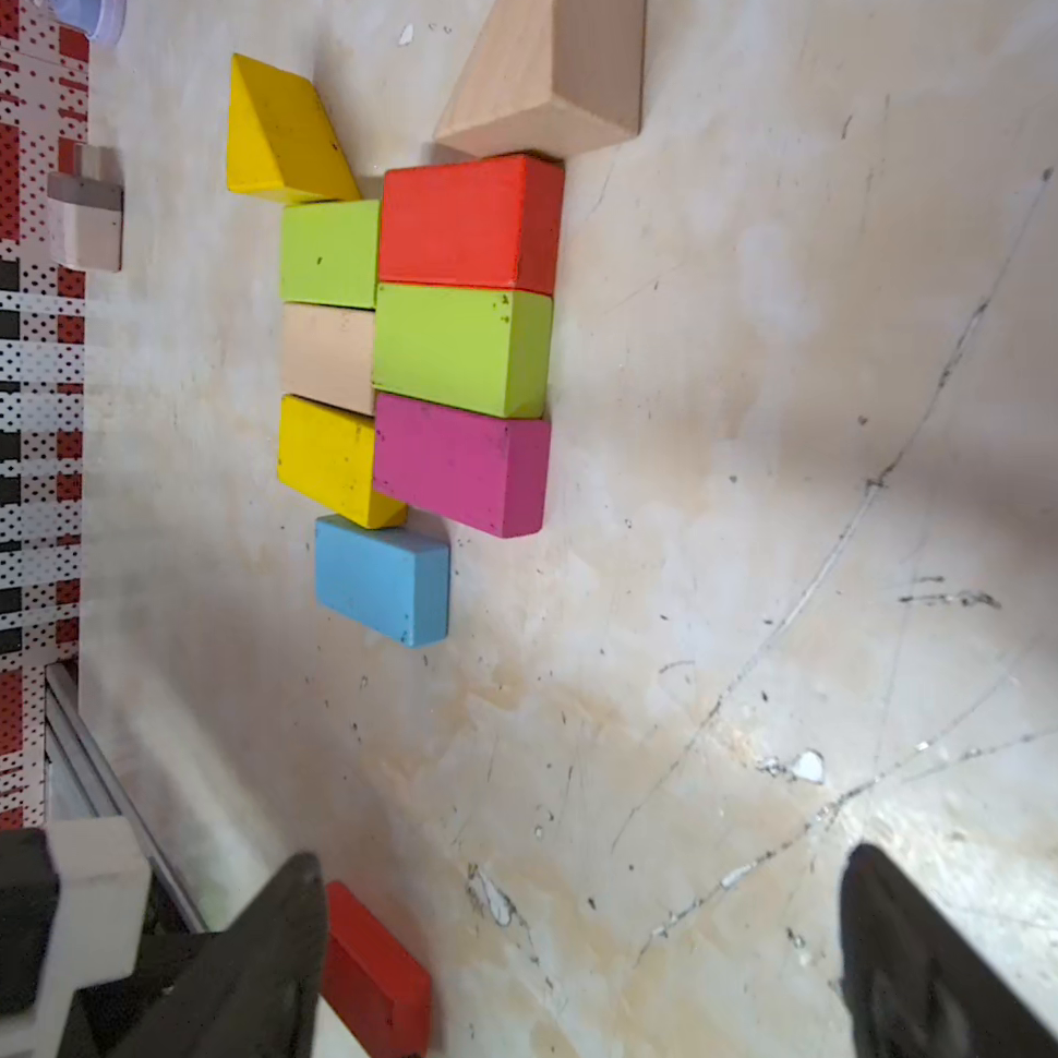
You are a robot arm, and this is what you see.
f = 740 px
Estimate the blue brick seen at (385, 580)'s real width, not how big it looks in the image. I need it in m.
approx. 0.031 metres
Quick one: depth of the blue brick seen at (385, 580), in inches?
approx. 9.0 inches
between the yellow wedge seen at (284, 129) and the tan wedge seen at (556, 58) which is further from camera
the yellow wedge
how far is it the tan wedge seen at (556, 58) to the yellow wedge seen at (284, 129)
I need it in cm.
approx. 13.1 centimetres
